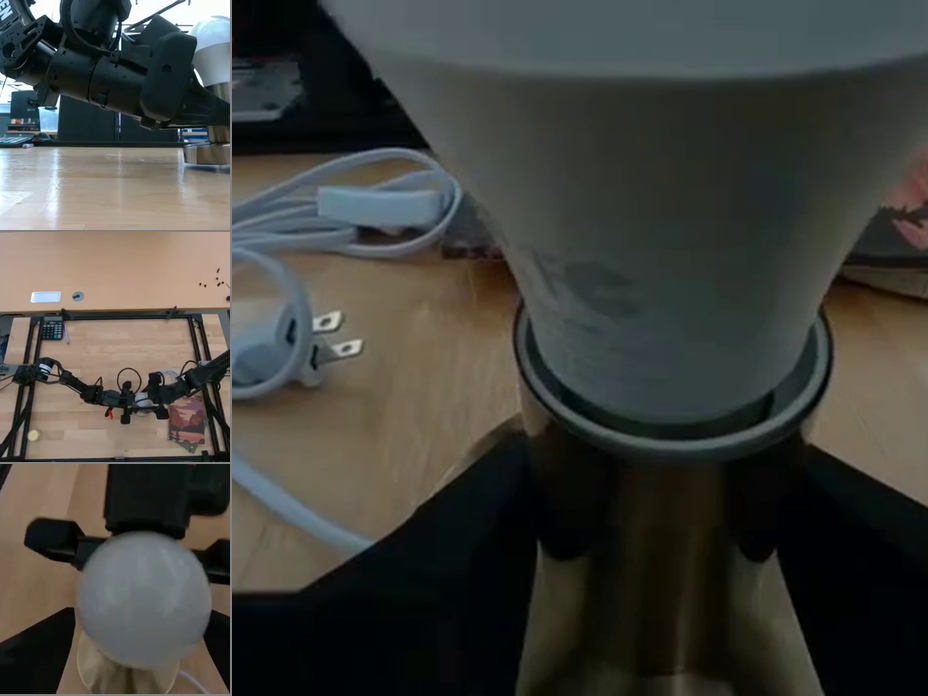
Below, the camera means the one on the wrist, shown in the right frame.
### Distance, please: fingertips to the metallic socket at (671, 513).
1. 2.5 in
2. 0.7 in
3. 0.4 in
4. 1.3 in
4

